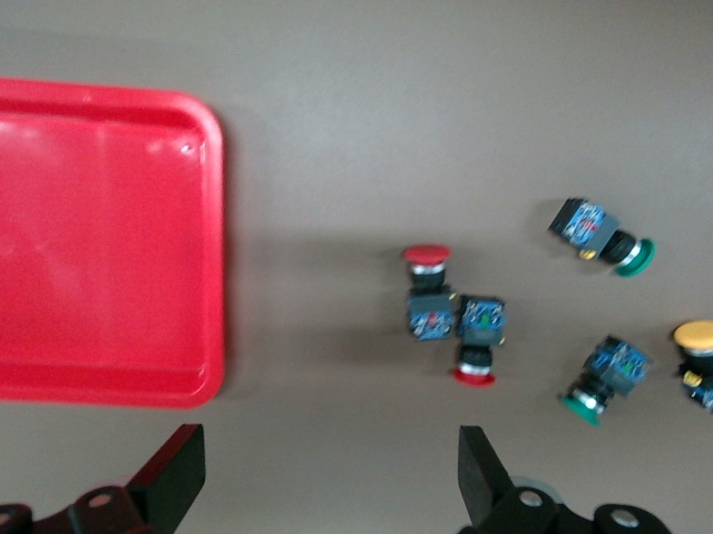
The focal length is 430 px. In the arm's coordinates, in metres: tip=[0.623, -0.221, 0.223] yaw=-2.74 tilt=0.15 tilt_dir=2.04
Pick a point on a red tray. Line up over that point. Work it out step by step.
Red tray: pixel (113, 169)
Spot straight below the gripper: (345, 281)
Offset right in the picture ≈ -0.193 m
Offset up in the picture ≈ 0.101 m
Picture right, in the arm's axes = (cos(yaw), sin(yaw)) = (cos(-2.74), sin(-2.74)) = (-0.920, -0.391)
Picture up, in the arm's axes = (-sin(yaw), cos(yaw)) = (0.391, -0.920)
Move = offset right × picture right + offset up × picture up = -0.193 × (-0.920, -0.391) + 0.101 × (0.391, -0.920) = (0.217, -0.017) m
Target = tip + move = (0.623, -0.221) + (0.217, -0.017) = (0.840, -0.238) m
Distance to move = √(0.217² + (-0.017)²) = 0.218 m
Lined up before moving (within 0.02 m)? 0.218 ≥ 0.02, so no
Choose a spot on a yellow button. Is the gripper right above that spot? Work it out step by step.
Yellow button: pixel (694, 336)
Spot straight below the gripper: (345, 281)
Offset right in the picture ≈ 0.315 m
Offset up in the picture ≈ -0.056 m
Picture right, in the arm's axes = (cos(yaw), sin(yaw)) = (cos(-2.74), sin(-2.74)) = (-0.920, -0.391)
Picture up, in the arm's axes = (-sin(yaw), cos(yaw)) = (0.391, -0.920)
Move = offset right × picture right + offset up × picture up = 0.315 × (-0.920, -0.391) + (-0.056) × (0.391, -0.920) = (-0.312, -0.072) m
Target = tip + move = (0.623, -0.221) + (-0.312, -0.072) = (0.311, -0.293) m
Distance to move = √((-0.312)² + (-0.072)²) = 0.320 m
Lined up (within 0.02 m)? 0.320 ≥ 0.02, so no
